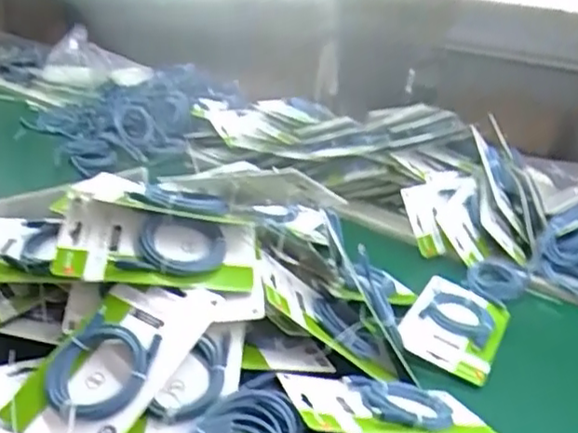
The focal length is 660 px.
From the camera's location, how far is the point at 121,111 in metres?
1.371

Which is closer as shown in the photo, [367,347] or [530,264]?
[367,347]

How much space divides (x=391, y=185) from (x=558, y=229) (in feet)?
0.899

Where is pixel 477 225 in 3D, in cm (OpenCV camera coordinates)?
(26.9, 1.3, 93.0)

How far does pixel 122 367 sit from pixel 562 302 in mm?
605

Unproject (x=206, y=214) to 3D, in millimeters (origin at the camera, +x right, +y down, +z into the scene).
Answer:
(-79, -2, 628)

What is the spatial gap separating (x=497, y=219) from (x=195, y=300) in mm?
527

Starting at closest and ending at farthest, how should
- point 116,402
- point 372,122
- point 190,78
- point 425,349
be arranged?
point 116,402 < point 425,349 < point 372,122 < point 190,78

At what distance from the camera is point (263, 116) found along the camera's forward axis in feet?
3.887

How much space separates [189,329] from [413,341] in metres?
0.265

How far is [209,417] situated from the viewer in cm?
53.1

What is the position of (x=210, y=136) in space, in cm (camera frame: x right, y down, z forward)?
(-15.5, -16.0, 130.4)

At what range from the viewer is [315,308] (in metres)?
0.659

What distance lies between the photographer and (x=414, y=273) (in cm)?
96.8

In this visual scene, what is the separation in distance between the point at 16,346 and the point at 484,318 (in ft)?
1.648

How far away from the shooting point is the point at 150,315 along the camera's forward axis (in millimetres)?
578

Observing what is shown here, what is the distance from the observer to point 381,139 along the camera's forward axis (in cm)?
106.3

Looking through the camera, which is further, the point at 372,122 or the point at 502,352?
the point at 372,122

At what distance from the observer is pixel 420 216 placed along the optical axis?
95.2 cm

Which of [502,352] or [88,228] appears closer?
[88,228]

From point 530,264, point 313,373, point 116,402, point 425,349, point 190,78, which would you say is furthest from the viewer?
point 190,78

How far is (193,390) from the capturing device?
57.0cm

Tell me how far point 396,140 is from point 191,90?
572 mm
